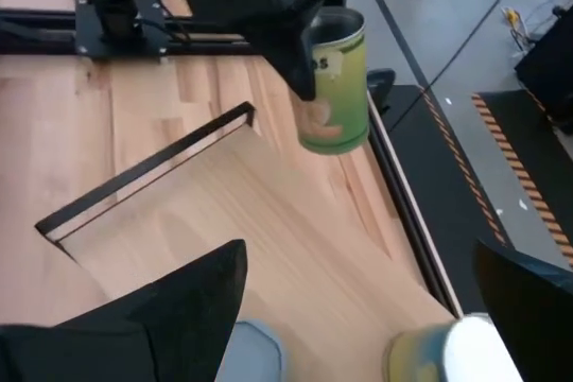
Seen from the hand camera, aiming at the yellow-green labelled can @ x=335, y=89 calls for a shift up.
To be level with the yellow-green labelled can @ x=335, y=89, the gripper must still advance 7 in.
